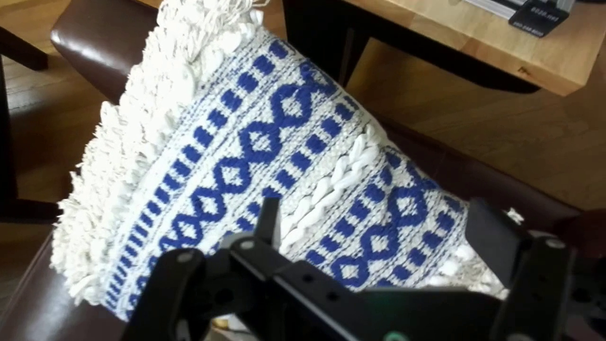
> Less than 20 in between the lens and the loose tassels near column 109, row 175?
yep
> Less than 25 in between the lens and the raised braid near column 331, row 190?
yep
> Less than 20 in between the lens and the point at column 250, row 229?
yep
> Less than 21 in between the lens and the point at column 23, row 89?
nope
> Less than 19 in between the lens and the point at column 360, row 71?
nope
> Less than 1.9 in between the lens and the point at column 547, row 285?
nope
